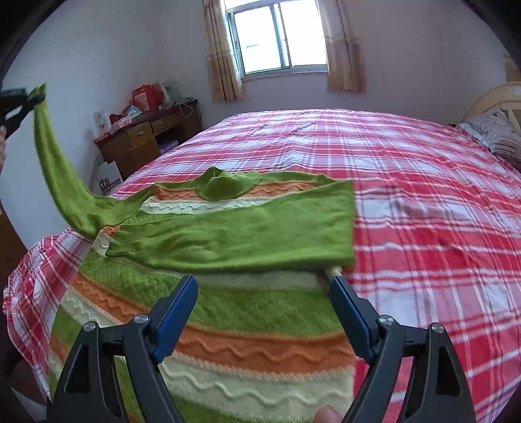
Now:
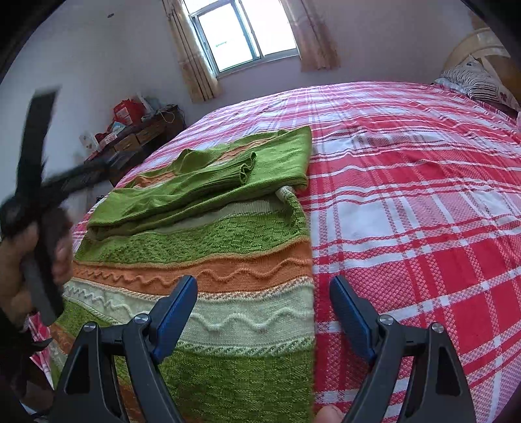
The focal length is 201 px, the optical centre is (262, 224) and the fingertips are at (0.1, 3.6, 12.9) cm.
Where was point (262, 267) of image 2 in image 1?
[312, 352]
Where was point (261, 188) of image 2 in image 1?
[312, 263]
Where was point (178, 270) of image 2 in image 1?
[221, 338]
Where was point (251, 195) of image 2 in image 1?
[300, 266]
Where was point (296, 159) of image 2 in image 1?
[344, 229]
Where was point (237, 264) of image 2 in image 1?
[289, 346]
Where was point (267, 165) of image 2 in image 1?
[313, 227]
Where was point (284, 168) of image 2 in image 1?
[333, 238]
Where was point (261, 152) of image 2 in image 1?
[304, 204]
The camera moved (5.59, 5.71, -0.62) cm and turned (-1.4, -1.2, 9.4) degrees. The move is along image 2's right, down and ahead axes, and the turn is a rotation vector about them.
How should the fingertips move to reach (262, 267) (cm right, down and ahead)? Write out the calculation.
Same point in image 1: (312, 352)
Lens distortion: too large to triangulate
Depth ≈ 13.1 cm
Right of the camera = (x − centre x) × depth / focal length = (262 − 262) × 13.1 / 201 = 0.0 cm
Down from the camera = (y − centre y) × depth / focal length = (267 − 224) × 13.1 / 201 = 2.8 cm
Offset = (right, down, depth) − fingertips = (0.0, 2.8, 13.1) − (0.1, 3.6, 12.9) = (-0.1, -0.8, 0.2) cm
Is that point where the fingertips would close? yes
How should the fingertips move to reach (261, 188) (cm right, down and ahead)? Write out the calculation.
Same point in image 1: (312, 263)
Lens distortion: small
Corrected for the turn = (312, 263) rotated by (1.4, 1.2, -9.4) degrees = (322, 249)
Disparity in x = 322 − 261 = 61 px
Pixels from centre = 322 − 262 = 60 px
Depth = (focal length × move right − pixels from centre × move ahead) / disparity = (201 × 5.59 − 60 × (-0.62)) / 61 = (1123.59 − (-37.2)) / 61 = 1160.79 / 61 = 19.0 cm
Right of the camera = (x − centre x) × depth / focal length = (261 − 262) × 19.0 / 201 = -0.1 cm
Down from the camera = (y − centre y) × depth / focal length = (188 − 224) × 19.0 / 201 = -3.4 cm
Offset = (right, down, depth) − fingertips = (-0.1, -3.4, 19.0) − (0.1, 3.6, 12.9) = (-0.2, -7.0, 6.1) cm
Is that point where the fingertips would close? no
